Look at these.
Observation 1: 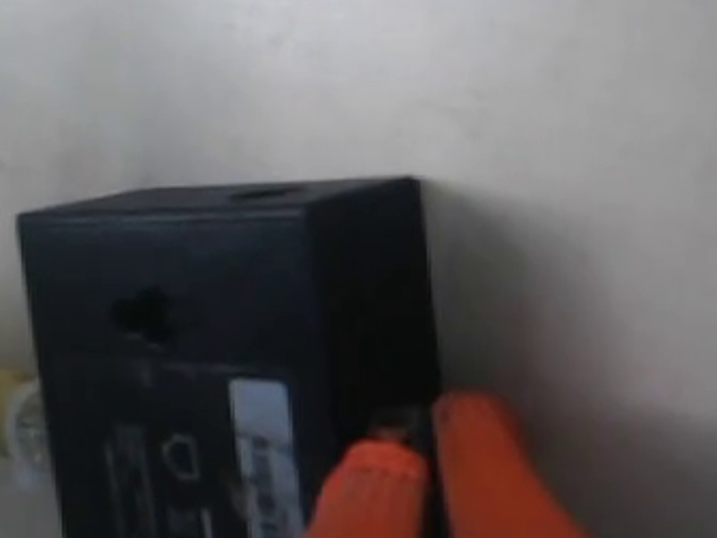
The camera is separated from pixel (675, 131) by twelve centimetres.
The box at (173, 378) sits twelve centimetres from the camera.
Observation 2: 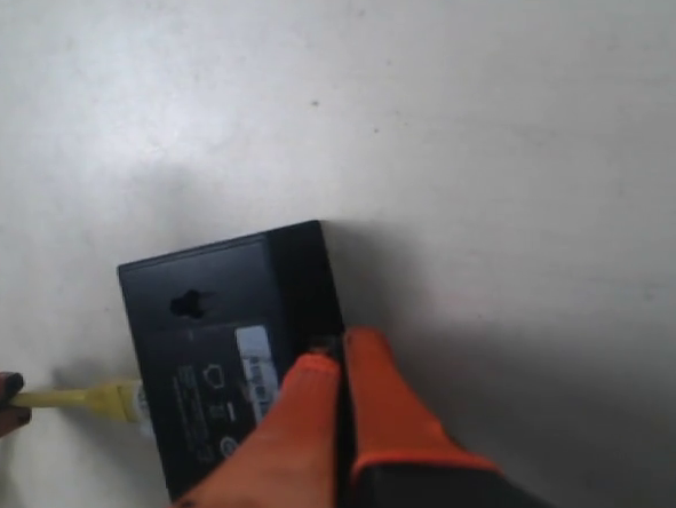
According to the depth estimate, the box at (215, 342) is thirteen centimetres from the camera.
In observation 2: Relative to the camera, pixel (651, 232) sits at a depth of twelve centimetres.
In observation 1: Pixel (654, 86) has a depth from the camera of twelve centimetres.
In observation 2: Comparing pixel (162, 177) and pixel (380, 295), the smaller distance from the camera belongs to pixel (380, 295).
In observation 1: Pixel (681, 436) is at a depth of thirteen centimetres.
